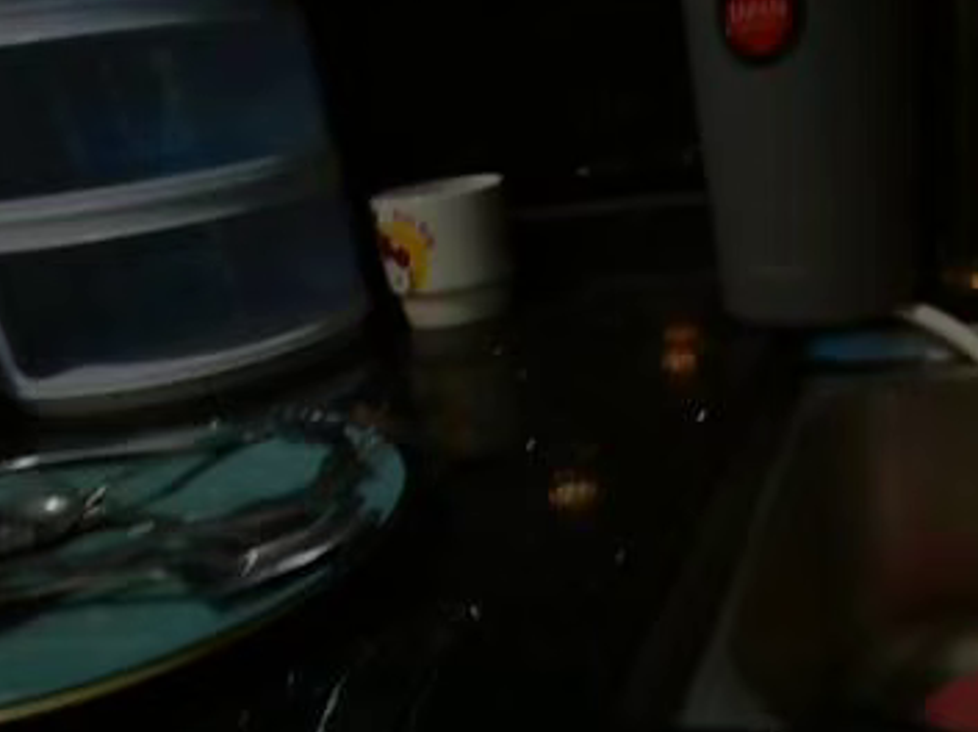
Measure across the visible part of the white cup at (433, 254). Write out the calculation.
Physical size ≈ 7.9 cm
Opposite edges: (383, 263), (509, 242)
Size in the image = √((509 − 383)² + (263 − 242)²) = 128 px
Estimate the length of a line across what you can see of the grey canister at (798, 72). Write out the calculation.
Physical size ≈ 10.7 cm
Opposite edges: (693, 86), (905, 58)
Size in the image = √((905 − 693)² + (86 − 58)²) = 214 px
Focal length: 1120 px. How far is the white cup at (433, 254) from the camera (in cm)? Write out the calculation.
Distance = focal length × physical size / size in the image = 1120 × 7.9 / 128 = 69.1 cm
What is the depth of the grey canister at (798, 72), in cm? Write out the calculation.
Distance = focal length × physical size / size in the image = 1120 × 10.7 / 214 = 56.0 cm
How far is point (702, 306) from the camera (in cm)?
67.1
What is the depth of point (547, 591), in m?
0.35
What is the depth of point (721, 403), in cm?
50.3
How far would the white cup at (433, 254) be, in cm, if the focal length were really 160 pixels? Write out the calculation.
Distance = focal length × physical size / size in the image = 160 × 7.9 / 128 = 9.9 cm
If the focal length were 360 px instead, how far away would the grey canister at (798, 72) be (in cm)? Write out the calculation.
Distance = focal length × physical size / size in the image = 360 × 10.7 / 214 = 18.0 cm
